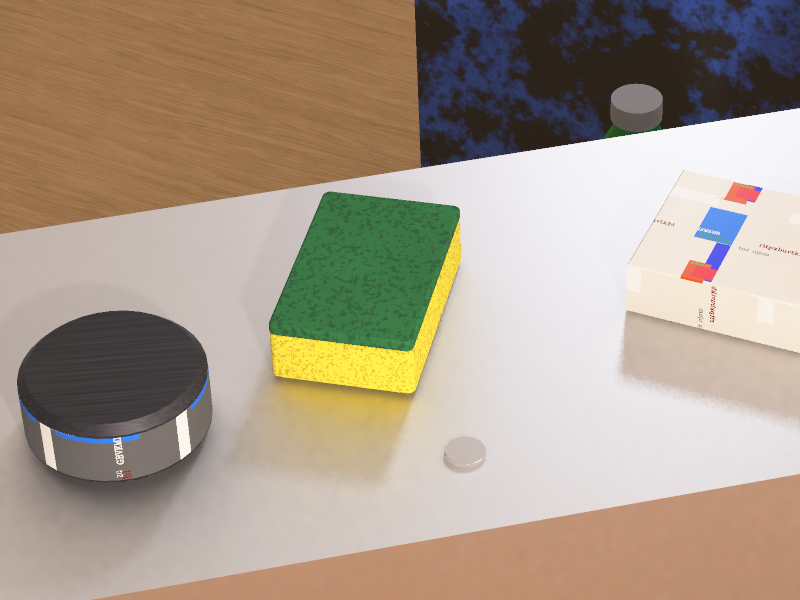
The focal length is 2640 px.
- range the can at <115, 396> to the sponge at <366, 292>: 130 mm
- depth of the sponge at <366, 292>: 1213 mm
- pixel <430, 393> distance from lens: 1206 mm
- the coin at <465, 452> depth: 1171 mm
- d(pixel <612, 499>, the coin at <465, 452>): 70 mm
- extra depth of pixel <580, 39> over the can at <115, 396>: 791 mm
- depth to pixel <592, 427>: 1184 mm
- pixel <497, 313> distance to camera: 1248 mm
